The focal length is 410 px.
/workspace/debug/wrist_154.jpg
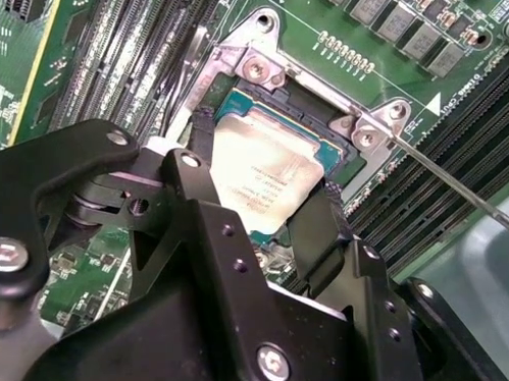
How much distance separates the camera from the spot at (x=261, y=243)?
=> Around 0.17 meters.
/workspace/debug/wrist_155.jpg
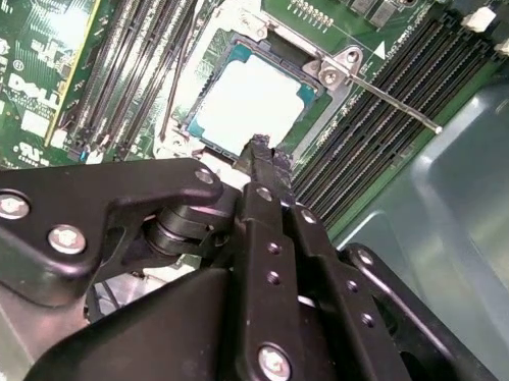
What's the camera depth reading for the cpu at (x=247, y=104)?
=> Around 0.20 meters.
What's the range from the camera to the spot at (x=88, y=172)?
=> Around 0.09 meters.
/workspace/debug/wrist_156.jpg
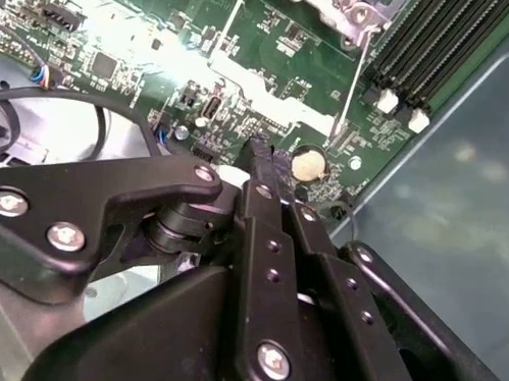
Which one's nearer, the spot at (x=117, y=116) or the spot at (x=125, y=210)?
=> The spot at (x=125, y=210).
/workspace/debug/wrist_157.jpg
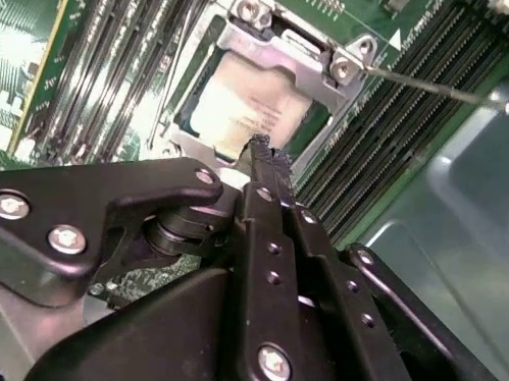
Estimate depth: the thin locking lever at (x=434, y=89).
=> Around 0.18 meters.
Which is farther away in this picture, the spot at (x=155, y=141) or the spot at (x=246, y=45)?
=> The spot at (x=155, y=141).
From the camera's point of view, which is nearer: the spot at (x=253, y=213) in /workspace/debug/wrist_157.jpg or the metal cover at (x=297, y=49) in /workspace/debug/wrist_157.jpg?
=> The spot at (x=253, y=213) in /workspace/debug/wrist_157.jpg.
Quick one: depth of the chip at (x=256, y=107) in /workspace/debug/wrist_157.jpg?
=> Around 0.17 meters.
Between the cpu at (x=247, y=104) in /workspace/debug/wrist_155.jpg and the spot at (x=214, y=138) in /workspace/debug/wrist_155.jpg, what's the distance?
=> Around 0.03 meters.
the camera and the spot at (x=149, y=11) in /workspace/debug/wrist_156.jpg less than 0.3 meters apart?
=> Yep.
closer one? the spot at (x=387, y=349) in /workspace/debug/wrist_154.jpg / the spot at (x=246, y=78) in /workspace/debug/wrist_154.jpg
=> The spot at (x=387, y=349) in /workspace/debug/wrist_154.jpg.
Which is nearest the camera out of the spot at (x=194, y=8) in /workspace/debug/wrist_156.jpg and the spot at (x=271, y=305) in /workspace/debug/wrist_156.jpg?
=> The spot at (x=271, y=305) in /workspace/debug/wrist_156.jpg.
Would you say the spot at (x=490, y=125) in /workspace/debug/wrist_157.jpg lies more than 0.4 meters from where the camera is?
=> Nope.
